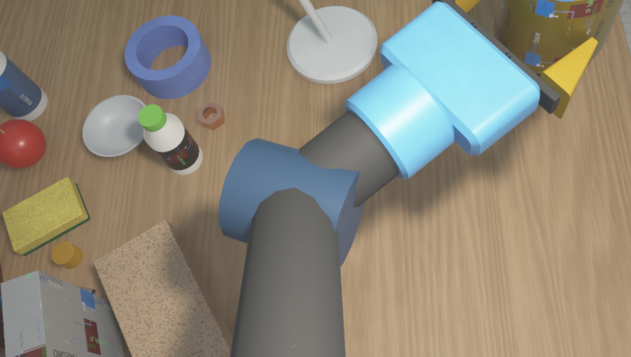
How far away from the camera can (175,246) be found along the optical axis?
0.682 m

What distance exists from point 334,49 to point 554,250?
0.383 metres

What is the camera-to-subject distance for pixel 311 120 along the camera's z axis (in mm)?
773

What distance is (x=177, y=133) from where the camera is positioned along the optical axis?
0.697m

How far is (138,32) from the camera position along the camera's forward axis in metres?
0.819

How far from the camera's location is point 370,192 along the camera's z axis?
1.299 feet

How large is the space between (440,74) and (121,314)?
18.21 inches

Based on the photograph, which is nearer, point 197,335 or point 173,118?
point 197,335

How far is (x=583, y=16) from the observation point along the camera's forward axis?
0.369 meters

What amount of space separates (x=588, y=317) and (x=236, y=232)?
0.431m

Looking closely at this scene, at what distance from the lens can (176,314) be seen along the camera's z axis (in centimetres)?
64.8

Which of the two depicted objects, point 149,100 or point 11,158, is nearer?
point 11,158

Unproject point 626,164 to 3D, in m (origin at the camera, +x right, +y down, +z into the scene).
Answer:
(0.369, -0.016, 0.683)

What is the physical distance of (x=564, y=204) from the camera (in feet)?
2.215

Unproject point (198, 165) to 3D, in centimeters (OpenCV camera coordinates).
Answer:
(-15.6, -1.7, 76.7)

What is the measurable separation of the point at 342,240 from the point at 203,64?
49.8cm

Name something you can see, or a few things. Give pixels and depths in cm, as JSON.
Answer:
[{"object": "bottle", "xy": [170, 140], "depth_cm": 69.3}, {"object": "cylinder", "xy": [67, 254], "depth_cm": 72.1}]

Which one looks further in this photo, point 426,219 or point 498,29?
point 426,219
